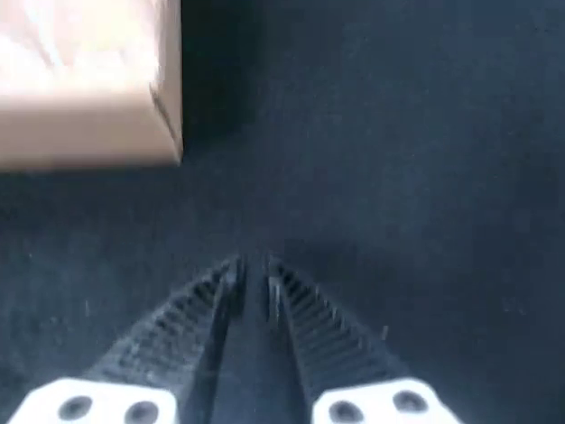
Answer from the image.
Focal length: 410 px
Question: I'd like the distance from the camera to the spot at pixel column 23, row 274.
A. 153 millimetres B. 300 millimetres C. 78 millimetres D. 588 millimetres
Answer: A

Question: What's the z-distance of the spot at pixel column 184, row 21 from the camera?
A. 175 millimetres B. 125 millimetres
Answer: A

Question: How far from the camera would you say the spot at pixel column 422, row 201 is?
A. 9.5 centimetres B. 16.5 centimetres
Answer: B

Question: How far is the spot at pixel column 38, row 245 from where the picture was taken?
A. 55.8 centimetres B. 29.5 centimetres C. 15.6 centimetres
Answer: C

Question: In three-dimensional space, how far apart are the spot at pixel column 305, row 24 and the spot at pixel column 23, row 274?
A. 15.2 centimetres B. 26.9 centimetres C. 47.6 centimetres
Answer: A

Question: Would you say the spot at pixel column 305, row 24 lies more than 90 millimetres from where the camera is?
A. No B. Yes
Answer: B

